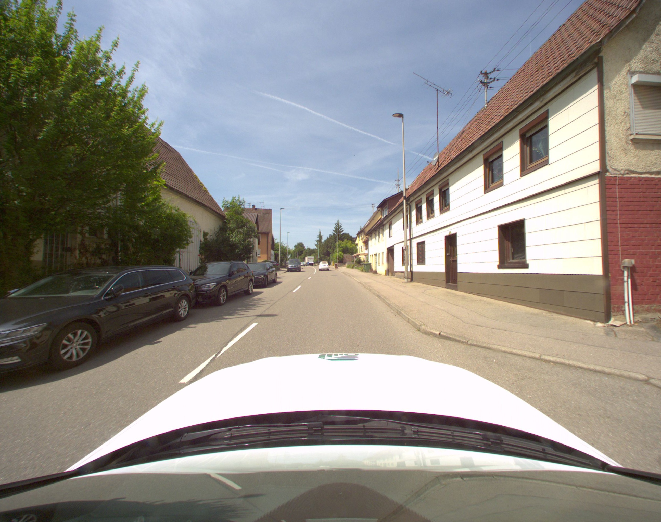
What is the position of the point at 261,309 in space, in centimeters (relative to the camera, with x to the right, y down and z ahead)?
(-235, 157, 783)

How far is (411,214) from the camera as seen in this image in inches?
589

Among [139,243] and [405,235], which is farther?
[405,235]

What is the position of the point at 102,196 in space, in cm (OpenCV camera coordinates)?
(-580, -156, 615)

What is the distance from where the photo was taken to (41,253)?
6591mm

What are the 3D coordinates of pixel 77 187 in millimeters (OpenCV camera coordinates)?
(-6681, -1843, 6416)

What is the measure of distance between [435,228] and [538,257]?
5870 mm

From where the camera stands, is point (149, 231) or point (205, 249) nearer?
point (149, 231)

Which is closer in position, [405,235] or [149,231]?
[149,231]

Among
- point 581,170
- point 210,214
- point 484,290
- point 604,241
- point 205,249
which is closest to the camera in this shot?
point 604,241

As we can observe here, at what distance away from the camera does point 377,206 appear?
84.7 ft

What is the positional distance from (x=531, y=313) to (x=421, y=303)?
2.70 m

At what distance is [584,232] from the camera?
16.7 ft

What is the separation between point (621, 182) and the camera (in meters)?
4.86

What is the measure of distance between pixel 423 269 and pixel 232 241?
1424 centimetres

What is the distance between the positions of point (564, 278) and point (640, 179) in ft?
7.49

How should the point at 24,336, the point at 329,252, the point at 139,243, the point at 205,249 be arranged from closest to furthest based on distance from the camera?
the point at 24,336 < the point at 139,243 < the point at 205,249 < the point at 329,252

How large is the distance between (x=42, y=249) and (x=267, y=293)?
7.14 meters

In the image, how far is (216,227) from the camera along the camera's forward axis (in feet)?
68.6

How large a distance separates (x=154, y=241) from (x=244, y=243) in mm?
9458

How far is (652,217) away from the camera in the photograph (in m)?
4.88

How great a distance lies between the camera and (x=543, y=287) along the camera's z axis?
602cm

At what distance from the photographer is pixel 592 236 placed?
16.2ft
